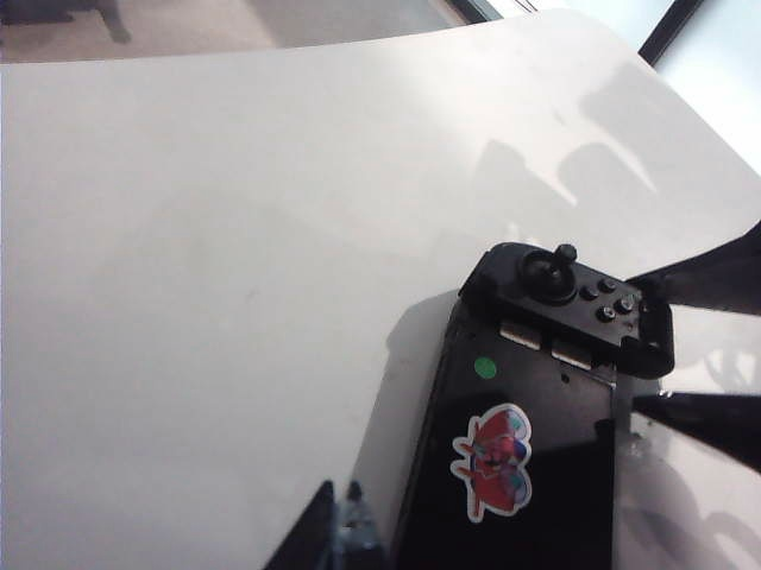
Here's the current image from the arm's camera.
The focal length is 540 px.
Looking through the camera, the reddish sticker is about 217 millimeters away.
Measured against the claw, the reddish sticker lies right.
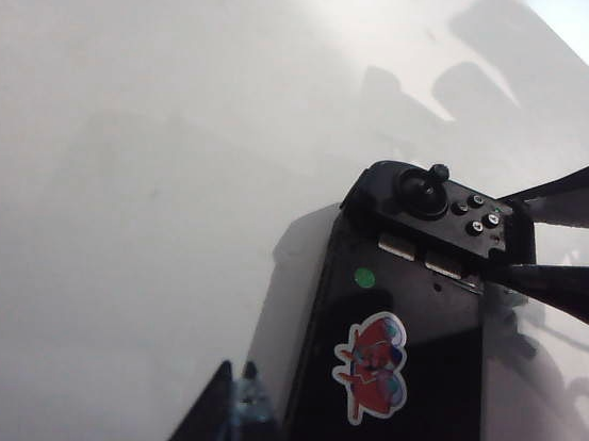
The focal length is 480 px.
Looking through the camera, the reddish sticker is about 215 millimeters away.
Measured against the claw, the reddish sticker lies right.
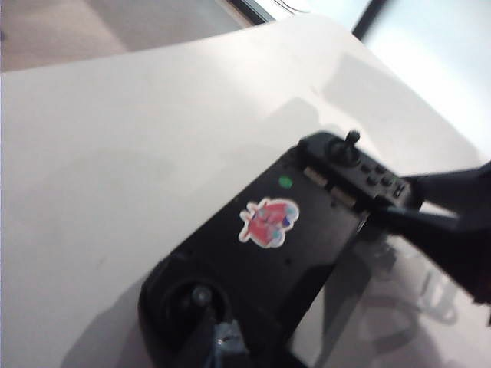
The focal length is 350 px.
Looking through the camera, the reddish sticker is about 233 millimeters away.
Measured against the claw, the reddish sticker lies right.
